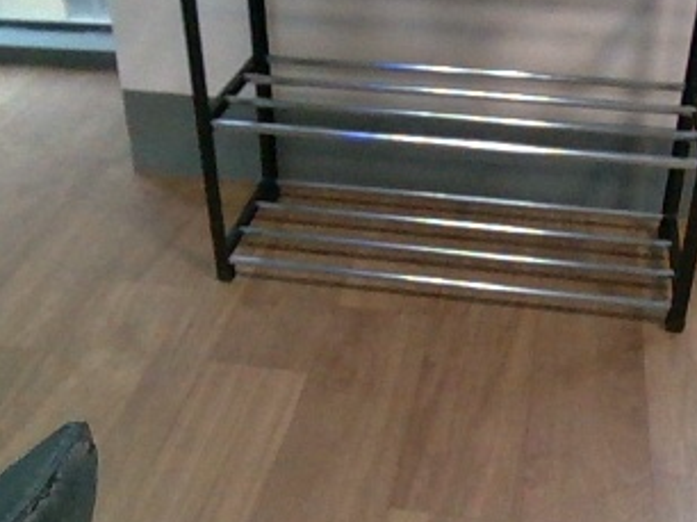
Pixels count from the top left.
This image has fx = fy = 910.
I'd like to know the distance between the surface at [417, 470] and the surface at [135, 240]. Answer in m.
0.501 m
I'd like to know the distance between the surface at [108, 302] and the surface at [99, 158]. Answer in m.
0.360 m
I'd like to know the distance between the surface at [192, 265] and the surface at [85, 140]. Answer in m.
0.401 m
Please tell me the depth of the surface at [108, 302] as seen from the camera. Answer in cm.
100.6 cm
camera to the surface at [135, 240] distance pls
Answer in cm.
111.1 cm
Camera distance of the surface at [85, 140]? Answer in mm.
1351 mm
